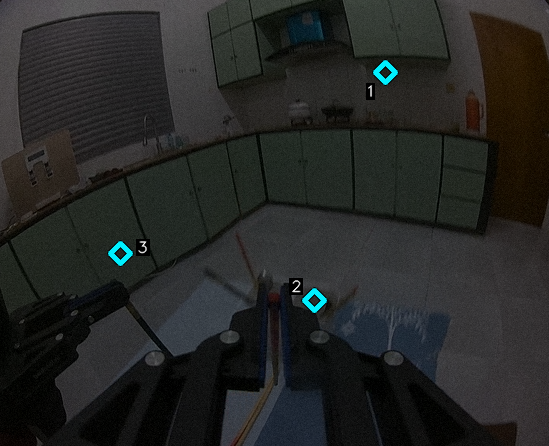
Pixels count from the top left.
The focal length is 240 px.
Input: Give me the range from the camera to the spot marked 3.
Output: about 1.33 meters
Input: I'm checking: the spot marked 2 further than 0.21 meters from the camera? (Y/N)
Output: Y
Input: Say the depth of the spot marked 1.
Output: about 1.75 meters
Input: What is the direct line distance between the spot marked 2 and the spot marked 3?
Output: about 1.43 meters
